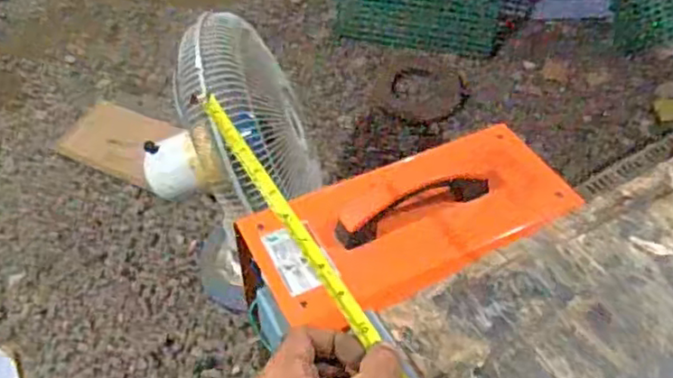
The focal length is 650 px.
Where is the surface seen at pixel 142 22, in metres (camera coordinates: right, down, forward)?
(-0.567, -0.488, 1.885)

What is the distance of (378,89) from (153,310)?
2.640 feet

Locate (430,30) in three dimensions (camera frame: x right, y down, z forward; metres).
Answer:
(0.262, -0.443, 1.802)

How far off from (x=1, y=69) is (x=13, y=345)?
868 mm

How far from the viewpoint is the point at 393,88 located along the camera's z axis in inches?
67.58

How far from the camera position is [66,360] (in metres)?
1.259

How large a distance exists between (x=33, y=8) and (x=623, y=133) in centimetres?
174.9

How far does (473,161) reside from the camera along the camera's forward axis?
2.723 ft

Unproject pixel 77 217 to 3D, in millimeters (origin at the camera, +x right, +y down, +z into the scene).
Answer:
(-585, 65, 1458)

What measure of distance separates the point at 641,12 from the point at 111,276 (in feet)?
4.942

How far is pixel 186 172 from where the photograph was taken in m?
1.096

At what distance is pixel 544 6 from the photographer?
1780mm

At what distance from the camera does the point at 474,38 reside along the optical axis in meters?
1.795

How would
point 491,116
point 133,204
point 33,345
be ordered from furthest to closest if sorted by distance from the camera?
point 491,116, point 133,204, point 33,345

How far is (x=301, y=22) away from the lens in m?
1.892

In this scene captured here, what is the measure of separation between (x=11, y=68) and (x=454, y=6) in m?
1.243

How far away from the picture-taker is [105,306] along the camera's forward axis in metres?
1.334

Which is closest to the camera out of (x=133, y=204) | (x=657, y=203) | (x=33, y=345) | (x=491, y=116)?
(x=657, y=203)

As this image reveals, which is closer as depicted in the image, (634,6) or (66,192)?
(66,192)

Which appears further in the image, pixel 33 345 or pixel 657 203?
pixel 33 345

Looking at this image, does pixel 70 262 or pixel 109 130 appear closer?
pixel 70 262

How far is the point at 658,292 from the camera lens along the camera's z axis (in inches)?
17.58

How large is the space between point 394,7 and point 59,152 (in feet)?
3.151
